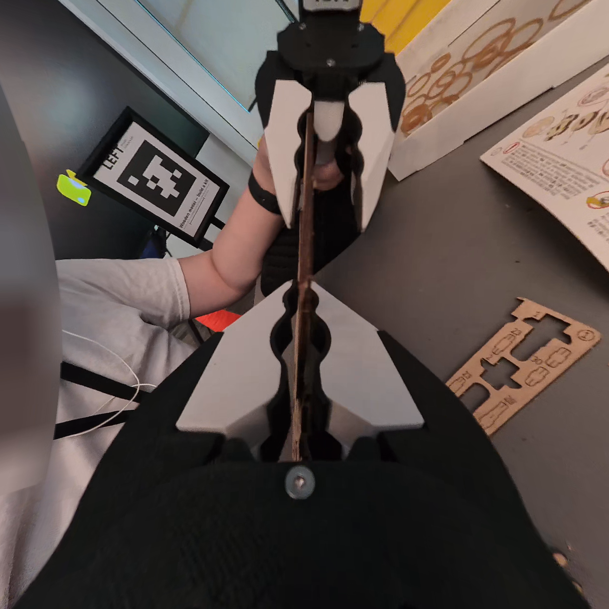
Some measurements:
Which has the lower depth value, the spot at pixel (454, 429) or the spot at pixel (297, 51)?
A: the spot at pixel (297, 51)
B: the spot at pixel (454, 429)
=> B
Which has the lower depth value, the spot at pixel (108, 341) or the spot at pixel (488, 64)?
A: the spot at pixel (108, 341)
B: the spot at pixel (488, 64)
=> B
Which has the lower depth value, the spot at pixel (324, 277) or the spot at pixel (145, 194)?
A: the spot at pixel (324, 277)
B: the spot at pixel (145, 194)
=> A
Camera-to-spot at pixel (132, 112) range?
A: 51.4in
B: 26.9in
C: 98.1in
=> B
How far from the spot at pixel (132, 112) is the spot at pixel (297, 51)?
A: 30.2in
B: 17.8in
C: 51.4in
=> A
